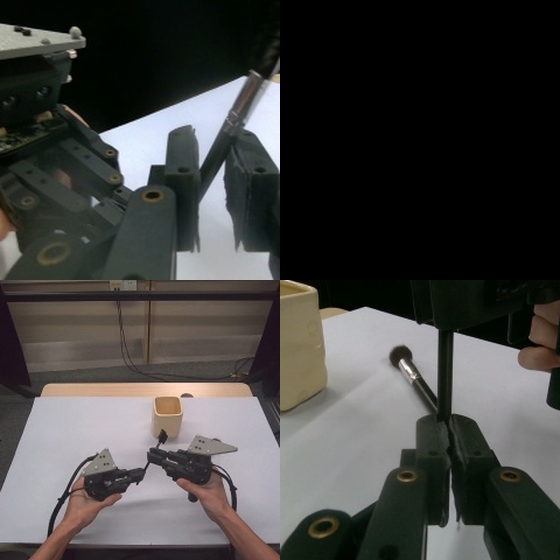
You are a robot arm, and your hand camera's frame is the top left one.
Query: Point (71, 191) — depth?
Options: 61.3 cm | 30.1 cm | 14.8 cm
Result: 14.8 cm
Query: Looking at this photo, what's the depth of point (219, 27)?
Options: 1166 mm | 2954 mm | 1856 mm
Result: 1166 mm
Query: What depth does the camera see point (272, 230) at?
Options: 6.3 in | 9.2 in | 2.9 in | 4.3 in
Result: 2.9 in
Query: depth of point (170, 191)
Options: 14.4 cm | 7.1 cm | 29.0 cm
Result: 7.1 cm
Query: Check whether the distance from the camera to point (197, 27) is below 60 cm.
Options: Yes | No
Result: No
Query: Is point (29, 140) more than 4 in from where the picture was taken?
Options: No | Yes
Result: Yes
